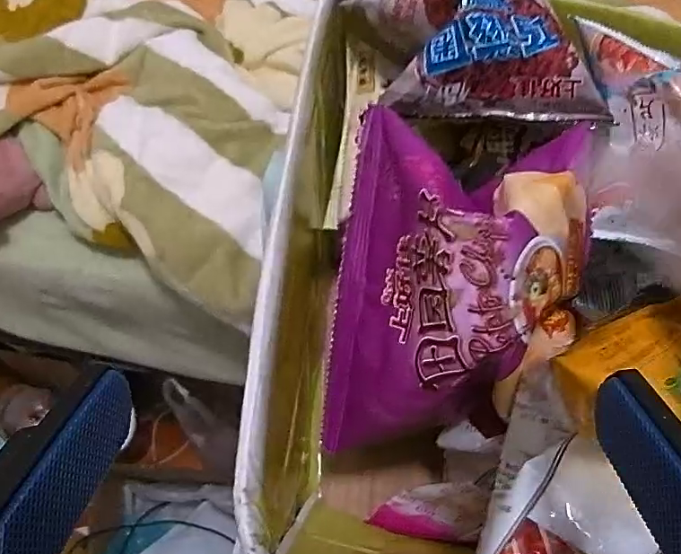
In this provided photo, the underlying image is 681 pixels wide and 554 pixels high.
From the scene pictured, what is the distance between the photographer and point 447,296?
0.17 m

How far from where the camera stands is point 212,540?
0.70m

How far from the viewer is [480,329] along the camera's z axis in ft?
0.56

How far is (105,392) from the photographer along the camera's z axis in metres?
0.10

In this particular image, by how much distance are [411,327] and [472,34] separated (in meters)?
0.13

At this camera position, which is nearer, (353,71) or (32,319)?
(353,71)

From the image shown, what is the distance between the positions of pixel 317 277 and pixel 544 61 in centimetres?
14.2

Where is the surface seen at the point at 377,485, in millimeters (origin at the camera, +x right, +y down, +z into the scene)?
(17, 104, 261)

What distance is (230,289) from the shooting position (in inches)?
21.60

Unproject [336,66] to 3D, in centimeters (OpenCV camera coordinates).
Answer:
(-0.3, -11.4, 28.6)

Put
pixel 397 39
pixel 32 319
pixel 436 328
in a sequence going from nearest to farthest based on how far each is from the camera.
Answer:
pixel 436 328 < pixel 397 39 < pixel 32 319

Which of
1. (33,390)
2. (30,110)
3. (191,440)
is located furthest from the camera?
(33,390)

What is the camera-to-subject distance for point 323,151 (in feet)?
0.87

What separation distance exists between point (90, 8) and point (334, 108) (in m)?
0.61

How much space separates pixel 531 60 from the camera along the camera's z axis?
219 mm

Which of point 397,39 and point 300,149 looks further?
point 397,39

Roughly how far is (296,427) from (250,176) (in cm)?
39.2

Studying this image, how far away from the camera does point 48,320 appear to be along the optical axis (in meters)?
0.69

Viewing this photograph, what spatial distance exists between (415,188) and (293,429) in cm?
10.7

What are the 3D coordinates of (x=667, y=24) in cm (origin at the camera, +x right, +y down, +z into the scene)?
(21.0, -15.7, 28.2)

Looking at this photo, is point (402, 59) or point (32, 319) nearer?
point (402, 59)

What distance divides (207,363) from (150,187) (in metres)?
0.26

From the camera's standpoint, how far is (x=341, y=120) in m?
0.29
